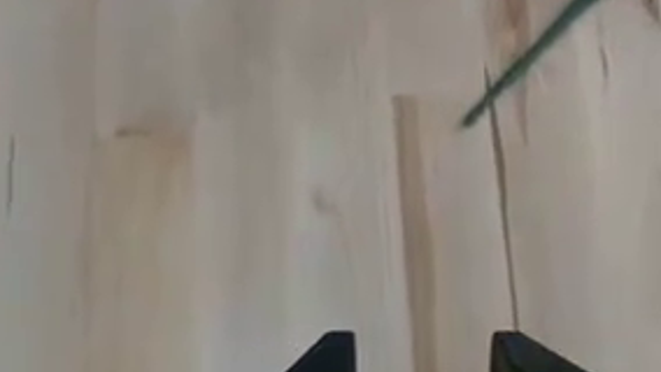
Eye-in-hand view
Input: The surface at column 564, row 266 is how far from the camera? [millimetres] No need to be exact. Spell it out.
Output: three hundred twenty millimetres
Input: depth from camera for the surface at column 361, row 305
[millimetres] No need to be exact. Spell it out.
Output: three hundred fifteen millimetres
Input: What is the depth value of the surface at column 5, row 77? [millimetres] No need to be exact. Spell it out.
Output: three hundred forty-five millimetres
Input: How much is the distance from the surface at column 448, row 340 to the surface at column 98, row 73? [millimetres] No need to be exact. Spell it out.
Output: one hundred ninety-three millimetres
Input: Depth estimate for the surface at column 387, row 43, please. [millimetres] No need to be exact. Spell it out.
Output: three hundred fifty-two millimetres
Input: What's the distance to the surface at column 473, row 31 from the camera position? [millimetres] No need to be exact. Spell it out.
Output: three hundred fifty-four millimetres
